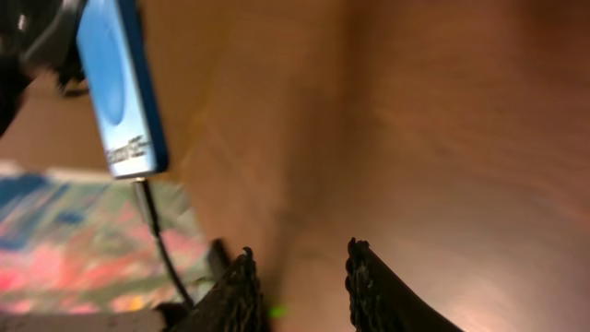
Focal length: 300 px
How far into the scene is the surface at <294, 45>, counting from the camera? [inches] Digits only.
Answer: 20.8
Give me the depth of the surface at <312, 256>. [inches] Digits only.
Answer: 16.9
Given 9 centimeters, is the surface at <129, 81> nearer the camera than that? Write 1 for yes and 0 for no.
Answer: 0
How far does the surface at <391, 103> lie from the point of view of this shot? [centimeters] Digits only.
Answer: 35.5
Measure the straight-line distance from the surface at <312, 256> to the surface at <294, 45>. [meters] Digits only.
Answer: 0.357
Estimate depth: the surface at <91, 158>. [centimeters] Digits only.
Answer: 80.2
